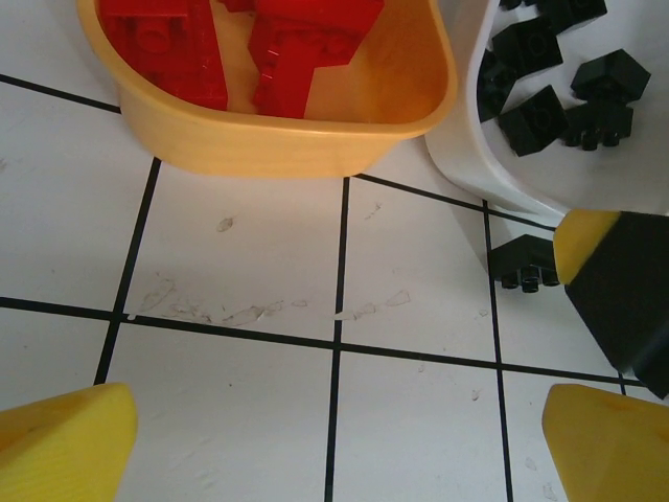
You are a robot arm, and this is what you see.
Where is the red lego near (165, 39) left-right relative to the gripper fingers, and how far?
Left 7.2 cm.
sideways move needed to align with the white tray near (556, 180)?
Right 16.3 cm.
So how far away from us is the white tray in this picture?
30.5 cm.
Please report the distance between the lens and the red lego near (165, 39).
17.0 cm.
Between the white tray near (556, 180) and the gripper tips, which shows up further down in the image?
The gripper tips.
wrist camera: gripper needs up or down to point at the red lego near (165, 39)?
Up.
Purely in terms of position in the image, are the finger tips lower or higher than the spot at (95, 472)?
Higher.
